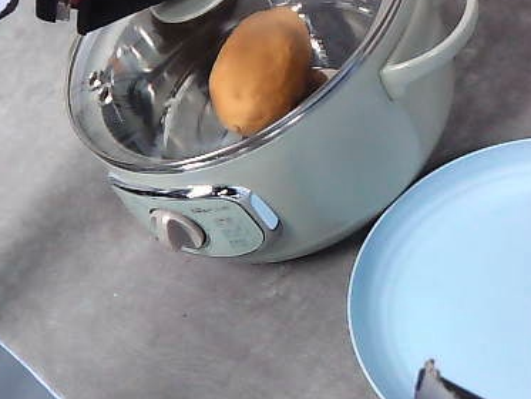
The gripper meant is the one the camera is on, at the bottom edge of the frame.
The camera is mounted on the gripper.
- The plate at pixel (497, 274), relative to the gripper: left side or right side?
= right
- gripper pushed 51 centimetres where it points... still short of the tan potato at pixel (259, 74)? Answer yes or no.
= No
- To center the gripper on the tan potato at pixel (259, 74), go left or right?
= right
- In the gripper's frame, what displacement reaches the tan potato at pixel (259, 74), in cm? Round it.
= right by 5, up by 3, forward by 33
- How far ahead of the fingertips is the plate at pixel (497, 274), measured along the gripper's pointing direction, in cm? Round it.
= 24
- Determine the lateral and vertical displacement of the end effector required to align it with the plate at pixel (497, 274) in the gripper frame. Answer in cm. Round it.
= right by 18, down by 7
